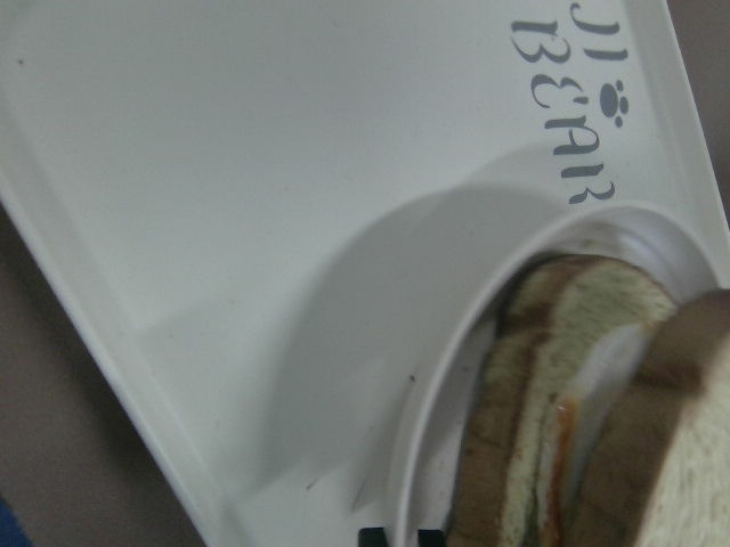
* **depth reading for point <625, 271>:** 183 millimeters
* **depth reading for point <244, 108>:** 155 millimeters
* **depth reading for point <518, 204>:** 207 millimeters
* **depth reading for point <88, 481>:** 137 millimeters
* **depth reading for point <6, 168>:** 126 millimeters
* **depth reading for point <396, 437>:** 180 millimeters
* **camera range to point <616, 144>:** 236 millimeters
